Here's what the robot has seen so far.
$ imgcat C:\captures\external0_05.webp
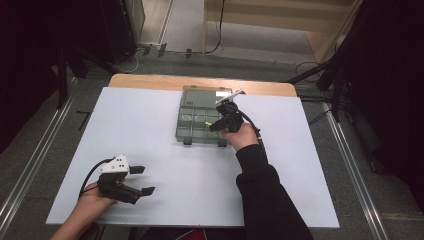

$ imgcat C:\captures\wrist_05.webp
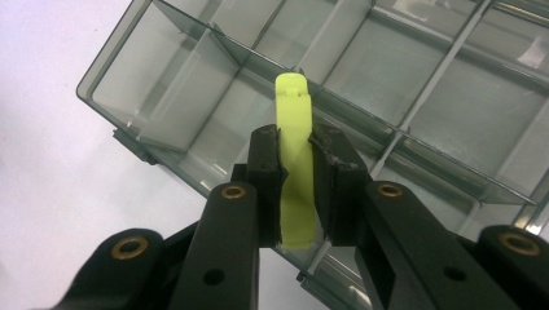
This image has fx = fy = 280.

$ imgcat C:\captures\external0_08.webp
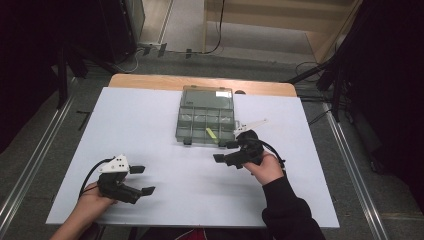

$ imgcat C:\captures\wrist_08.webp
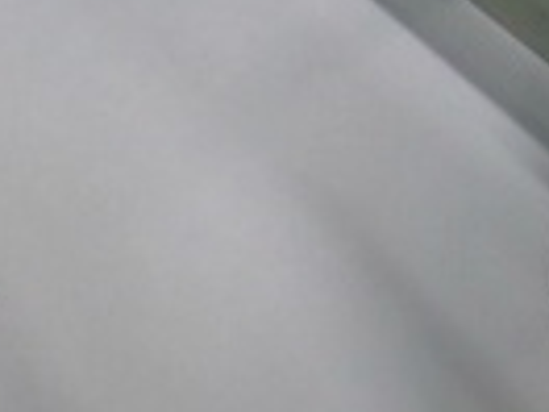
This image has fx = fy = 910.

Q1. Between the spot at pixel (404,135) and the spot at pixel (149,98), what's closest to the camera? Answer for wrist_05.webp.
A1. The spot at pixel (404,135).

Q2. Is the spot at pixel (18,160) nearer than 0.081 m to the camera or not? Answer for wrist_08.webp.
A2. No.

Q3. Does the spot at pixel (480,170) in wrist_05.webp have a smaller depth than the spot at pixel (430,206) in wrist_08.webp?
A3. Yes.

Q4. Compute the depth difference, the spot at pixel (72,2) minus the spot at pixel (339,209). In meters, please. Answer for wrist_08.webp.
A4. 0.033 m.

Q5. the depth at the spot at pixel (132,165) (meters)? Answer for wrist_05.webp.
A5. 0.181 m.

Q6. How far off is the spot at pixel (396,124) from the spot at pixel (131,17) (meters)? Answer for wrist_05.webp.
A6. 0.158 m.

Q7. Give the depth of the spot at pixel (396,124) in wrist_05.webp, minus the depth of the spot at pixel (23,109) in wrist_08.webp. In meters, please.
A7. -0.059 m.

